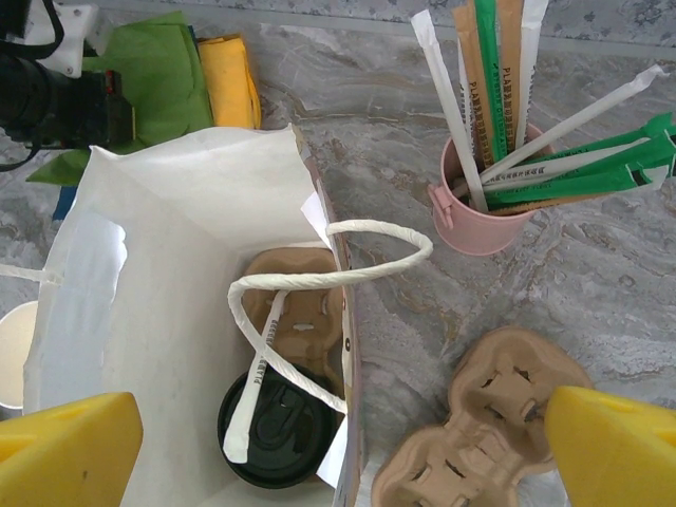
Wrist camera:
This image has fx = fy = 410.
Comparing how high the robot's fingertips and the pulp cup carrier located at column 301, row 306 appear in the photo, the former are lower.
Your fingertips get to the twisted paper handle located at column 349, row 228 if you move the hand 0.3 cm right, 0.9 cm up and 8.7 cm forward.
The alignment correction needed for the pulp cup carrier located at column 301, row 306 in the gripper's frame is 4.0 cm left and 16.7 cm down.
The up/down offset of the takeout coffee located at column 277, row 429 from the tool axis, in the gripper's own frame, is 16.6 cm down.
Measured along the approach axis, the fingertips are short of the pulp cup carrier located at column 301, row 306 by 30.5 cm.
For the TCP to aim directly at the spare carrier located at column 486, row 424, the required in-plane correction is 12.4 cm right and 20.7 cm down.
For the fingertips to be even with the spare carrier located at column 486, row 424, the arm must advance 18.3 cm.
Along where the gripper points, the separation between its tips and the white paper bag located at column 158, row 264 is 18.4 cm.
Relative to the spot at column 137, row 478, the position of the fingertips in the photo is higher.
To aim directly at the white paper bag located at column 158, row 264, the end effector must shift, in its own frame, down.
